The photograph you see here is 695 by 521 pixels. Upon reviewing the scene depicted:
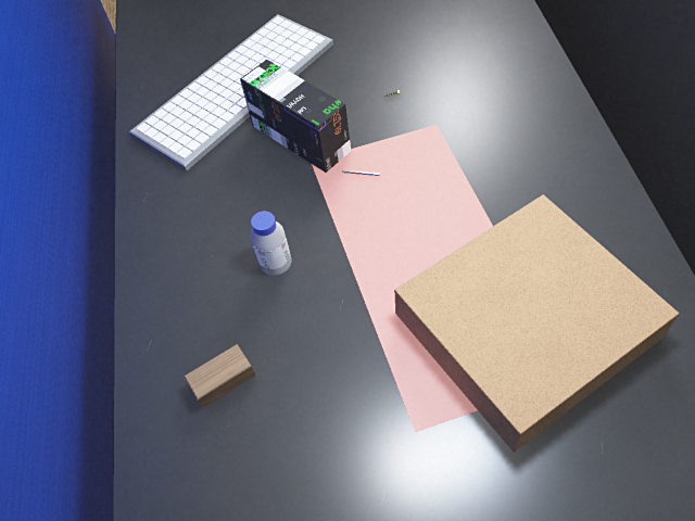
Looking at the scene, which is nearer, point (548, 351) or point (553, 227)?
point (548, 351)

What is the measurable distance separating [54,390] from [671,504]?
76.9 centimetres

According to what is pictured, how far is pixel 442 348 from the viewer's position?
787 mm

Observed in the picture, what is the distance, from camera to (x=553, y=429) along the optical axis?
774 millimetres

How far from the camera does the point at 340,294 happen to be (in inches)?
35.46

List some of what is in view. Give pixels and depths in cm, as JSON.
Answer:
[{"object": "bottle", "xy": [269, 243], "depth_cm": 87.1}, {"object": "box", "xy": [531, 318], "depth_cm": 78.7}, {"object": "block", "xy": [219, 376], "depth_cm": 81.6}, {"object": "keyboard", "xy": [222, 93], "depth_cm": 111.7}]

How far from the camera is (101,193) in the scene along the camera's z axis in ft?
4.252

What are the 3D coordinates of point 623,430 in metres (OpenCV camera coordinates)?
(0.317, 0.195, 0.767)

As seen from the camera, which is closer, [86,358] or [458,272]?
[458,272]

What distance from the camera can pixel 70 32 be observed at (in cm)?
130.9

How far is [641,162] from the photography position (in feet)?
4.201

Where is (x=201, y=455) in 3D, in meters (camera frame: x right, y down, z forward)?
(-0.170, 0.228, 0.794)

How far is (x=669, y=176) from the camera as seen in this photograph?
119.0 cm

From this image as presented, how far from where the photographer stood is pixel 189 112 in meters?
1.102

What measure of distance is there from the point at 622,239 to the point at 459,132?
11.64 inches

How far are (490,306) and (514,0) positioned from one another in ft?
2.254

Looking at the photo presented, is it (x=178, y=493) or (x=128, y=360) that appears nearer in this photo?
(x=178, y=493)

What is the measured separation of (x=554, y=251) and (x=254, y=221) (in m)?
0.379
